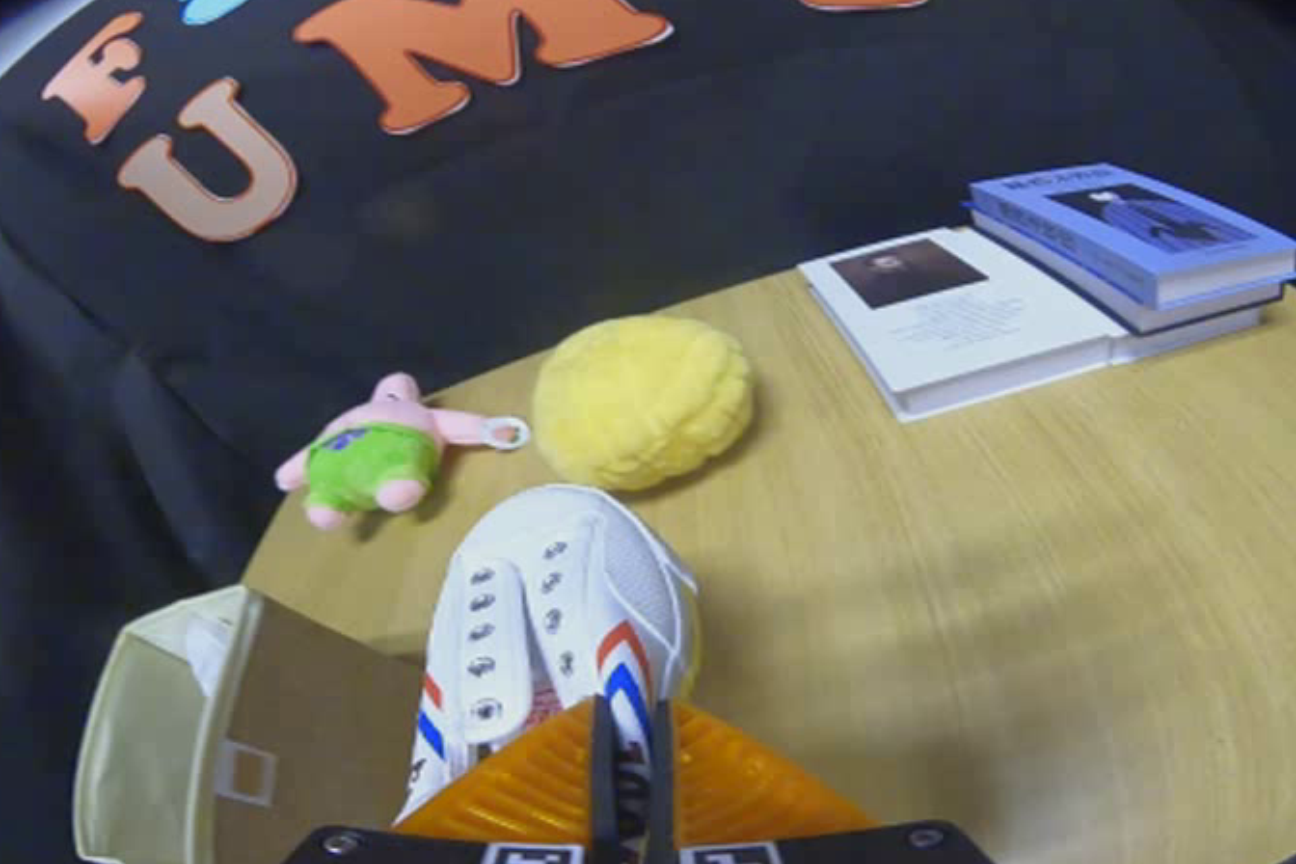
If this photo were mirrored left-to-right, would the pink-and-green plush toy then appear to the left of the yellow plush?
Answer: no
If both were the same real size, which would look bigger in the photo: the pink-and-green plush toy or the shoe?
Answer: the shoe
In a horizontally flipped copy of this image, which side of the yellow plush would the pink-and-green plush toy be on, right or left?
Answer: right
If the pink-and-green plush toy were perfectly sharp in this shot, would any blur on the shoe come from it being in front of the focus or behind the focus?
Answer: in front of the focus
